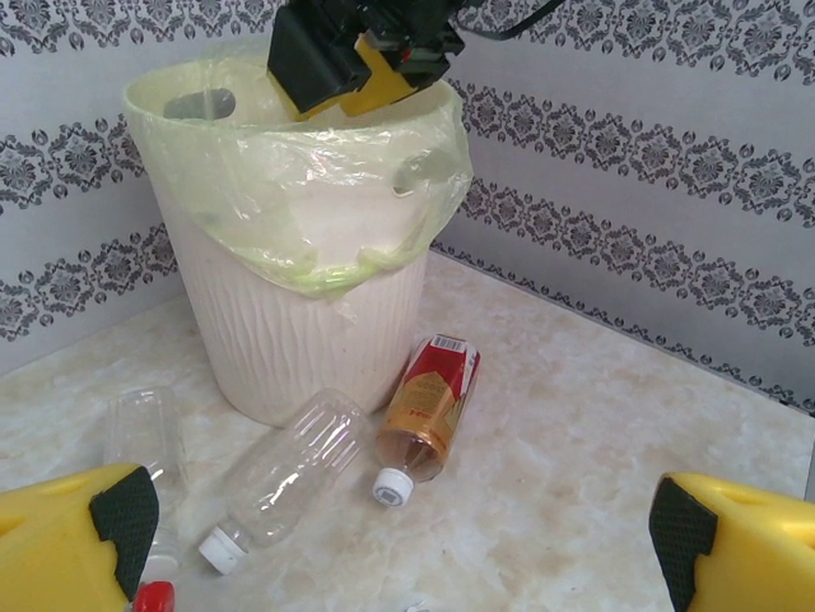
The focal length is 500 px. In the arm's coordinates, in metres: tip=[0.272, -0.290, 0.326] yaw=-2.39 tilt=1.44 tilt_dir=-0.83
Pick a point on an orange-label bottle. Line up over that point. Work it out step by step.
Orange-label bottle: pixel (427, 408)
Going straight down, the gripper lands: below the image
Offset right in the image ≈ 0.036 m
Offset up in the image ≈ 0.260 m
Image right, in the arm's axes = (cos(yaw), sin(yaw)) = (cos(-2.39), sin(-2.39)) = (-0.731, -0.683)
Image up, in the arm's axes = (-sin(yaw), cos(yaw)) = (0.683, -0.731)
Move = offset right · image right + offset up · image up = 0.036 · (-0.731, -0.683) + 0.260 · (0.683, -0.731) = (0.151, -0.215) m
New position = tip + move = (0.272, -0.290) + (0.151, -0.215) = (0.423, -0.505) m
Distance to move = √(0.151² + (-0.215)²) = 0.263 m
Lined up before the move (within 0.02 m)? 0.263 ≥ 0.02, so no
